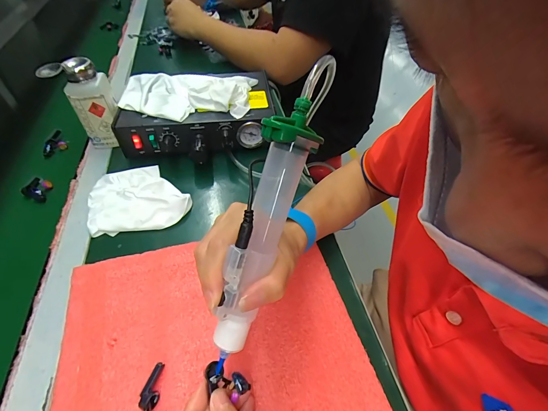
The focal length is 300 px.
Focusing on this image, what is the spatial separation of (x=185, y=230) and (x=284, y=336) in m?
0.18

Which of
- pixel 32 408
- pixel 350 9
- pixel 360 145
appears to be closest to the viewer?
pixel 32 408

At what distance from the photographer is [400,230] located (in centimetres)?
32.2

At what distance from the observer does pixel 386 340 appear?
1.206 feet

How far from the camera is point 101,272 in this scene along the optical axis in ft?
1.04

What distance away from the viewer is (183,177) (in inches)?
17.26

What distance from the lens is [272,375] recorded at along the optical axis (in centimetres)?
26.0

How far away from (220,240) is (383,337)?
284 millimetres

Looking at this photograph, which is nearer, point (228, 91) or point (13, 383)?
point (13, 383)

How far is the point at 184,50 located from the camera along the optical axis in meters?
0.71

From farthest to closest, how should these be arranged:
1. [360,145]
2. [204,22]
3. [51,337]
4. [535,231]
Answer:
[360,145], [204,22], [51,337], [535,231]

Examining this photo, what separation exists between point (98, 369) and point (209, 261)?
0.544 feet

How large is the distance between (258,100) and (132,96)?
0.634 feet

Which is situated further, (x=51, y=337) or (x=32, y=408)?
(x=51, y=337)

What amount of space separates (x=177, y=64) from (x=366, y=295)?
0.67m

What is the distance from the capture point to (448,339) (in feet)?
0.82

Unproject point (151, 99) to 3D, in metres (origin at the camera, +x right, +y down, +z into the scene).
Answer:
(-0.184, -0.159, 0.448)

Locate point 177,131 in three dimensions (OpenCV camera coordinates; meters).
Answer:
(-0.140, -0.107, 0.433)

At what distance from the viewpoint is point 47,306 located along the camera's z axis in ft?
1.01

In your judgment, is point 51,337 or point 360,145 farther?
point 360,145

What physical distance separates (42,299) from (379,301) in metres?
0.41

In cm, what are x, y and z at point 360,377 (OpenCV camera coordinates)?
(7.6, 15.0, 26.0)

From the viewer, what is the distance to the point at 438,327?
0.26 metres
